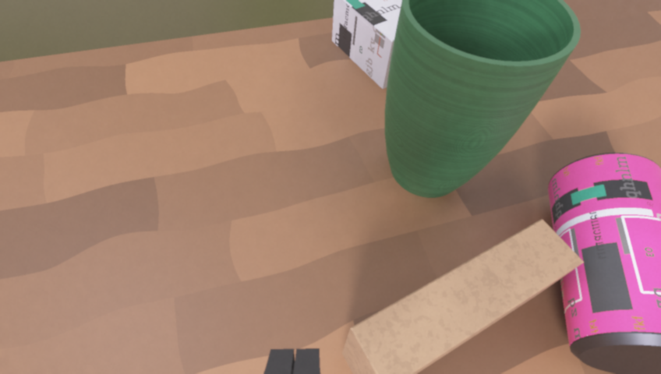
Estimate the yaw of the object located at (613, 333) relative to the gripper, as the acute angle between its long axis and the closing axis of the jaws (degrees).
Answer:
77
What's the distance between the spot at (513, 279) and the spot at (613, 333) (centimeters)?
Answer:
5.3
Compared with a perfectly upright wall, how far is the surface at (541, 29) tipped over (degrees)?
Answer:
0
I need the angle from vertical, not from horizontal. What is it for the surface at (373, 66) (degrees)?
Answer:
0
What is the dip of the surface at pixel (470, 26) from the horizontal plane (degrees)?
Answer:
89
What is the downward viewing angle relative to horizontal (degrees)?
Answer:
55
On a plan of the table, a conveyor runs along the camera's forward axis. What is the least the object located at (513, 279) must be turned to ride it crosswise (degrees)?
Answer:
29
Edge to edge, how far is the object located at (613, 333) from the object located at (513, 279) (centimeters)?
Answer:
0.5
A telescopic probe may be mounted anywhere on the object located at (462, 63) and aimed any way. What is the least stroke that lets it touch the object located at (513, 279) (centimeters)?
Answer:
4.7
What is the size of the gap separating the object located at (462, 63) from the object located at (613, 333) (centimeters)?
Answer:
4.5
